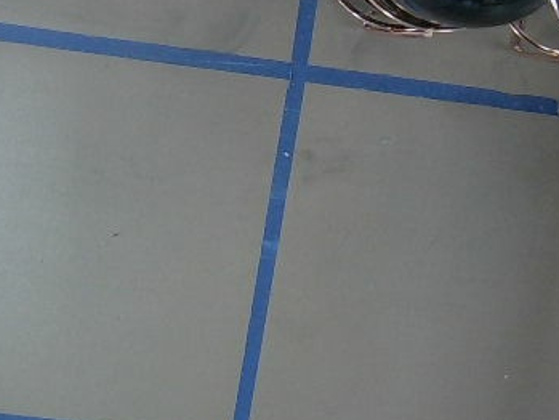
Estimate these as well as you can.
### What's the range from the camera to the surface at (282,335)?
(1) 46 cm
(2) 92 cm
(1)

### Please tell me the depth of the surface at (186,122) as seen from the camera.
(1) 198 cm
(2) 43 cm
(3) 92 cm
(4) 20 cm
(2)

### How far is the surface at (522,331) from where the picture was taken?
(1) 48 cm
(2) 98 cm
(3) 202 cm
(1)

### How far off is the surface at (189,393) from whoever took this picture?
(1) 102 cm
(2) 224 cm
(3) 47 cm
(3)

